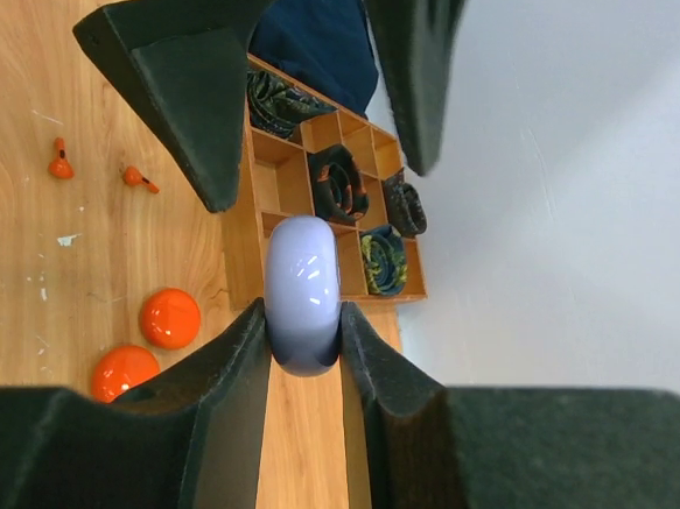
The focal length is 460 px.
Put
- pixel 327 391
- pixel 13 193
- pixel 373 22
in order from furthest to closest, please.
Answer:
pixel 327 391 → pixel 13 193 → pixel 373 22

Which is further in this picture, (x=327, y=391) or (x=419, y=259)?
(x=419, y=259)

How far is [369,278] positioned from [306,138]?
203 millimetres

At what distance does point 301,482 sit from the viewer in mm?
450

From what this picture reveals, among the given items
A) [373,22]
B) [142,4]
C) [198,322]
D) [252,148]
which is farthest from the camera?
[252,148]

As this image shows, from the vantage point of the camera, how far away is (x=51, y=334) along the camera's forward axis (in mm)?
294

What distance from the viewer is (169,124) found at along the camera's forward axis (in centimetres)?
15.6

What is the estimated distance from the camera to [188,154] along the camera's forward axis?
16.1cm

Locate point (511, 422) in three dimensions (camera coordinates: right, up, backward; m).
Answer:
(0.012, -0.012, -0.033)

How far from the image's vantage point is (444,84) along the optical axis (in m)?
0.126

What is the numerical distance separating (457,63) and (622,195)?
1.022ft

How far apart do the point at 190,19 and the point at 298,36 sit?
19.49 inches

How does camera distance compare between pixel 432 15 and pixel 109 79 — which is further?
pixel 109 79

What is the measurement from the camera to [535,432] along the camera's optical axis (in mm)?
33

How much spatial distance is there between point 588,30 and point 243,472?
2.305 feet

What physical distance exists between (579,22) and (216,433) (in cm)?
72.0

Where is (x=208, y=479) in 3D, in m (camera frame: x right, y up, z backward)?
(-0.019, -0.032, -0.064)

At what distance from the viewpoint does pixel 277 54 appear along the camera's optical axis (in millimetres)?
528

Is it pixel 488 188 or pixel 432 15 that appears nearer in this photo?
pixel 432 15

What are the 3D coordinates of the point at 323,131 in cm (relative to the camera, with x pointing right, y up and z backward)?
(-2.2, 16.3, -59.7)

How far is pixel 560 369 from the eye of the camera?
1.913 feet

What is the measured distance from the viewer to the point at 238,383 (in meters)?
0.085

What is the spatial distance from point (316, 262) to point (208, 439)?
2.62 inches
